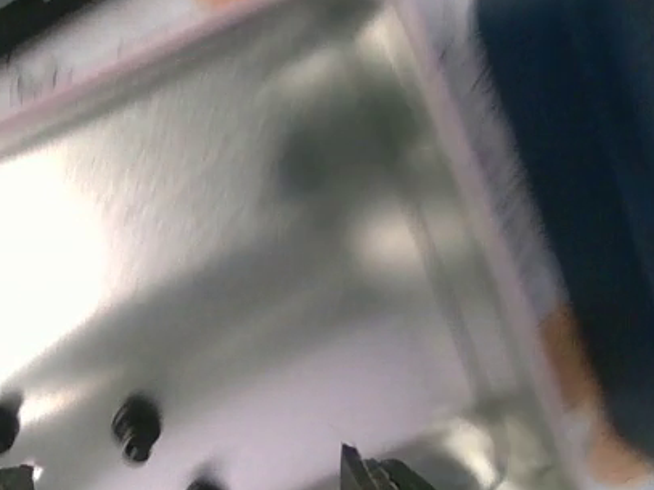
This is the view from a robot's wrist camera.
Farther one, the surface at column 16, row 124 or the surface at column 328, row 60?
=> surface at column 328, row 60
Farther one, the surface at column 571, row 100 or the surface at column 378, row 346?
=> surface at column 378, row 346
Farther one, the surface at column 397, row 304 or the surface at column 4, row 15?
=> surface at column 397, row 304
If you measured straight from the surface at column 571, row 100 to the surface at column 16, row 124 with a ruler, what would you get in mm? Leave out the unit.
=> 150
